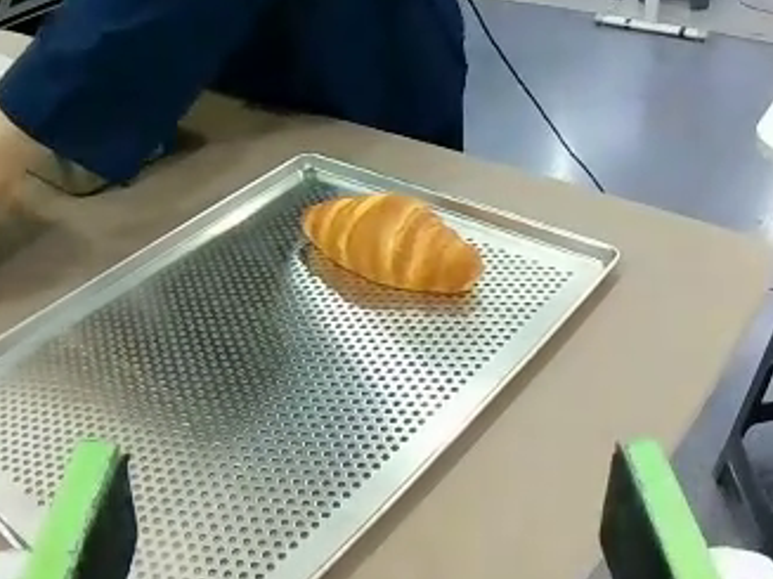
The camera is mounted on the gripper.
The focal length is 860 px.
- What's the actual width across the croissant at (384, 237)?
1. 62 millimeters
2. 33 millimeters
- 1. 62 millimeters
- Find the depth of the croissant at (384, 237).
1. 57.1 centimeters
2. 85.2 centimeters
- 1. 57.1 centimeters
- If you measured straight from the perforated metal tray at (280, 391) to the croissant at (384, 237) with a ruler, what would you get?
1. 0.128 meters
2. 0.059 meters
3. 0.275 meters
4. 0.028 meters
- 1. 0.128 meters
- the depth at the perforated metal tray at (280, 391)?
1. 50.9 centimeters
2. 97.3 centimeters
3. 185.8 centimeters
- 1. 50.9 centimeters
